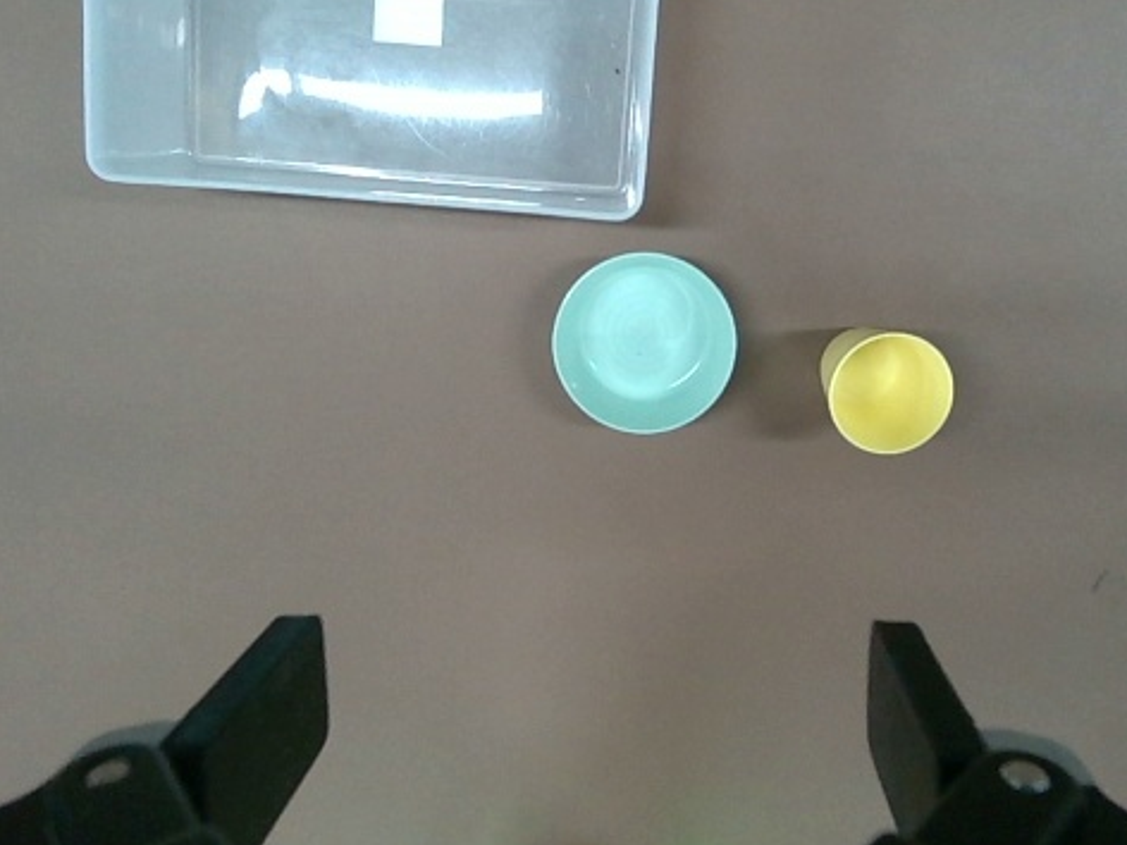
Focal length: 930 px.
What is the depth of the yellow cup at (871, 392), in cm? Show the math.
Physical size ≈ 7.6 cm
Edges: (827, 392), (951, 392)
Size in pixels = 951 - 827 = 124 px
Depth = focal length * physical size / size in pixels = 930 * 7.6 / 124 = 57.0 cm
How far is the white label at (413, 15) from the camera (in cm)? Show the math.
Physical size ≈ 4.4 cm
Edges: (376, 13), (442, 18)
Size in pixels = sqrt((442 - 376)^2 + (18 - 13)^2) = 66 px
Depth = focal length * physical size / size in pixels = 930 * 4.4 / 66 = 62.0 cm
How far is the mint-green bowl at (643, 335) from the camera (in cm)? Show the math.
Physical size ≈ 12.3 cm
Edges: (552, 343), (734, 343)
Size in pixels = 734 - 552 = 182 px
Depth = focal length * physical size / size in pixels = 930 * 12.3 / 182 = 62.9 cm
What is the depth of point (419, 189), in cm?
62.5
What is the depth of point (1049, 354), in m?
0.650
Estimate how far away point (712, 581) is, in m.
0.675
